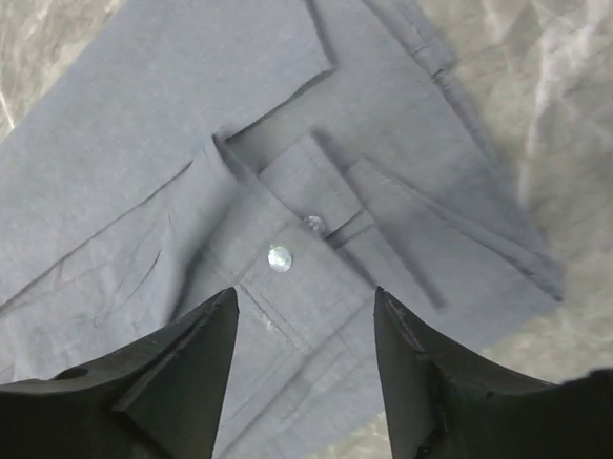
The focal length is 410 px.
Compared with the spot now at the image centre, does the grey cloth at column 208, row 125 slip out of the picture earlier or later when the camera turns right?

earlier

Scanning the photo from its right edge to its left, does the centre come after or before the grey cloth at column 208, row 125?

before

